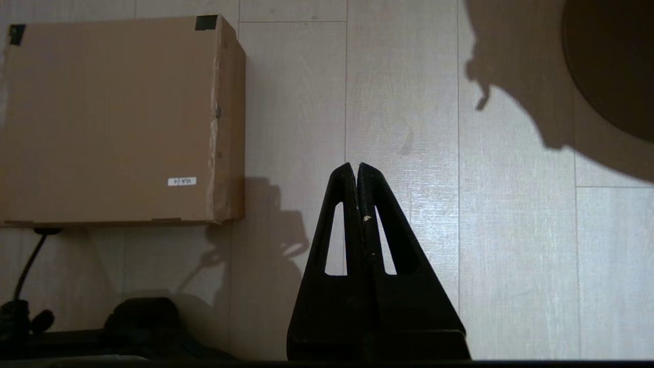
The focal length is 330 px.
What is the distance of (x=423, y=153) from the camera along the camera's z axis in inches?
22.85

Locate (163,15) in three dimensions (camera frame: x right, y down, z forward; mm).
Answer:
(-308, -318, 613)

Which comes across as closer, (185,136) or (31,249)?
(185,136)

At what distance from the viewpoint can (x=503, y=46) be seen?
575mm

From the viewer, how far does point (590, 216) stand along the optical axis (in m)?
0.563

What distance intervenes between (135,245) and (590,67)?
874 millimetres

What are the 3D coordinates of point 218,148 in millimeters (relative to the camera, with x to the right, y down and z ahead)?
(-159, -53, 477)

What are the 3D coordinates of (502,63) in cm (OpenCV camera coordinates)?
(30.7, -21.4, 57.5)

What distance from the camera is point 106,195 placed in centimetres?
46.5

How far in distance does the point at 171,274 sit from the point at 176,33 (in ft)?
1.330

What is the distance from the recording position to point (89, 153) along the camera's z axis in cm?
47.4

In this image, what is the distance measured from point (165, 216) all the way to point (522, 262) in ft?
1.898

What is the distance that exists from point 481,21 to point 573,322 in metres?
0.541

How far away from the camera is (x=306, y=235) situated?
581 mm

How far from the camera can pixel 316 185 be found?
590mm

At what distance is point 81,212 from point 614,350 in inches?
34.19

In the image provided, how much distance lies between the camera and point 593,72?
0.569 m

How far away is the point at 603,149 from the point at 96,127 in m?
0.824

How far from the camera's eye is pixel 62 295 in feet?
1.986
